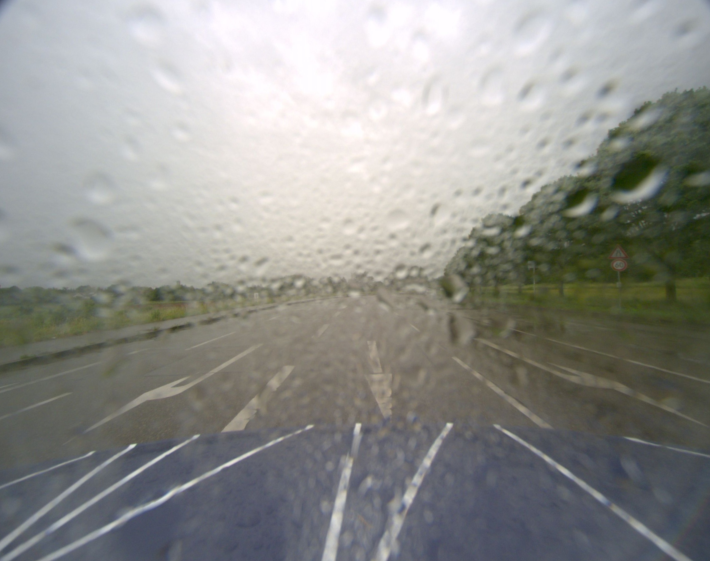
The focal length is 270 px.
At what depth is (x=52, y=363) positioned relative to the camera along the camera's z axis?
711cm

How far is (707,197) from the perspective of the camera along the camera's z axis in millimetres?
11875

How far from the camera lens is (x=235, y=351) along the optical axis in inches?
297

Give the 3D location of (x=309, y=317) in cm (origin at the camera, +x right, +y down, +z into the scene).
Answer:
(-252, 210, 1508)

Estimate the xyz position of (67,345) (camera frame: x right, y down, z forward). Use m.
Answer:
(-9.03, 2.08, 8.60)

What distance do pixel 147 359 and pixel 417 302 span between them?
23.8 m

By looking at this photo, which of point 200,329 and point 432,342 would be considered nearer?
point 432,342

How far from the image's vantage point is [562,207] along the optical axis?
71.9 feet

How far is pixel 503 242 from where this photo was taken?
31835 mm

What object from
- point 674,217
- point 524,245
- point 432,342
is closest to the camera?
point 432,342

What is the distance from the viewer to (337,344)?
311 inches

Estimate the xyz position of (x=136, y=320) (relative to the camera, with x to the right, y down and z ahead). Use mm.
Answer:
(-11333, 2097, 14169)

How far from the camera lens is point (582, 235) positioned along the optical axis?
20.7 meters

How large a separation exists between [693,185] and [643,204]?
164 inches

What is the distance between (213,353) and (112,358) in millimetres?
2737

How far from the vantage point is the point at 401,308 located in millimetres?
19808

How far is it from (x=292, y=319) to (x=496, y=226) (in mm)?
37860

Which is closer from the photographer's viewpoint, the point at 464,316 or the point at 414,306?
the point at 464,316

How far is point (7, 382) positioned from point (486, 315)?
668 inches

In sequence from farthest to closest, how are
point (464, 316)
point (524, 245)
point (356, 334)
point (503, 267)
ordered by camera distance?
1. point (503, 267)
2. point (524, 245)
3. point (464, 316)
4. point (356, 334)

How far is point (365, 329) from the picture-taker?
416 inches

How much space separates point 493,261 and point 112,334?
3606 cm
